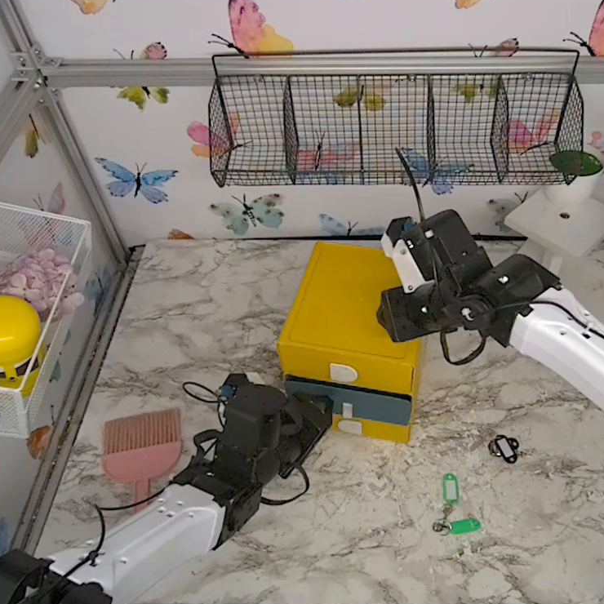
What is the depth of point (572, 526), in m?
0.889
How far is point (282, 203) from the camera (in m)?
1.214
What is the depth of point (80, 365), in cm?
112.0
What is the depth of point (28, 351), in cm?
64.8
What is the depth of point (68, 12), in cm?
89.9
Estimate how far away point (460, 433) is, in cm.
98.3
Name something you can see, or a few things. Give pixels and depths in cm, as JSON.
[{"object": "green tag key bunch", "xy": [451, 484], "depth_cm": 92.8}, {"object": "black key ring bunch", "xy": [504, 446], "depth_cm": 96.3}, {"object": "small white pot green plant", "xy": [575, 170], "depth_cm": 104.1}, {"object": "yellow lidded jar", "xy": [1, 334], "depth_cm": 64.6}, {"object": "pink flower bunch", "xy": [42, 278], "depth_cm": 70.1}]
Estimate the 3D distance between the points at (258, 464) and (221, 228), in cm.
69.2
